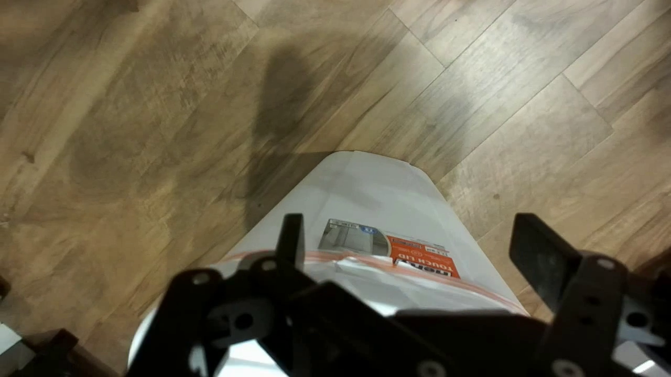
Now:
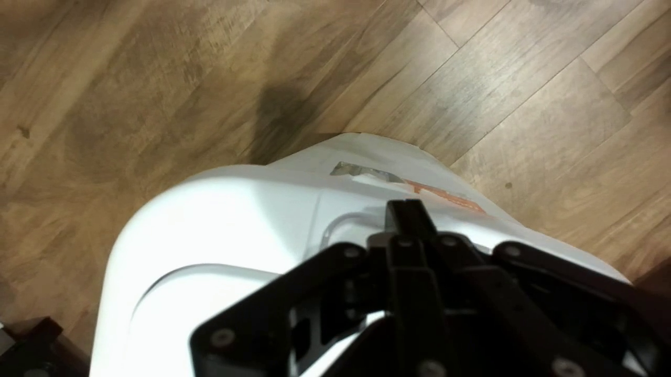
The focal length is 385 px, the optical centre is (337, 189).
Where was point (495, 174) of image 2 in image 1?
[483, 186]
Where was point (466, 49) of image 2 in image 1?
[452, 69]
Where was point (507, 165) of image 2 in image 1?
[494, 178]
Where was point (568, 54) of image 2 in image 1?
[551, 71]
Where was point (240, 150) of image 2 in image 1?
[238, 170]
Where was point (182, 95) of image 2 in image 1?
[179, 118]
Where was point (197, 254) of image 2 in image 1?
hidden
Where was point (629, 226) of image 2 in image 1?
[611, 233]
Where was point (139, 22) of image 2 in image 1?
[134, 50]
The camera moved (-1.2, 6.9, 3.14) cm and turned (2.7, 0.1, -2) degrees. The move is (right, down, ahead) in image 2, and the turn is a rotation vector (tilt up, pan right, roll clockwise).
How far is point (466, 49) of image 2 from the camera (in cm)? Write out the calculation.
In image 1: (452, 69)
Lens distortion: small
Corrected for the turn = (452, 69) rotated by (-2.7, -0.1, 2) degrees = (454, 93)
Parallax in y = 93 − 49 = 44 px
Pixels from centre = 93 − 189 = -96 px
Depth = (focal length × move down − pixels from centre × move ahead) / parallax = (385 × 6.9 − (-96) × 3.14) / 44 = (2656.5 − (-301.44)) / 44 = 2957.94 / 44 = 67.2 cm
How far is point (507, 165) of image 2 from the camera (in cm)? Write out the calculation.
In image 1: (494, 178)
Lens distortion: small
Corrected for the turn = (494, 178) rotated by (-2.7, -0.1, 2) degrees = (493, 202)
Parallax in y = 202 − 165 = 37 px
Pixels from centre = 202 − 189 = 13 px
Depth = (focal length × move down − pixels from centre × move ahead) / parallax = (385 × 6.9 − 13 × 3.14) / 37 = (2656.5 − 40.82) / 37 = 2615.68 / 37 = 70.7 cm
